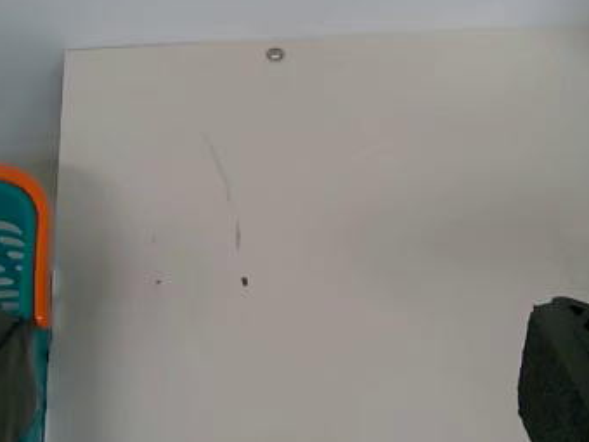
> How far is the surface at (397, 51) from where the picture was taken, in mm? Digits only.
572
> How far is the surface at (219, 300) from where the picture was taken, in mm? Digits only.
454
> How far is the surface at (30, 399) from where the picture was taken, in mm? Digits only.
112
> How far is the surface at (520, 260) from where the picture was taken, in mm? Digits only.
475
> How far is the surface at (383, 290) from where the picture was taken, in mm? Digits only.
460
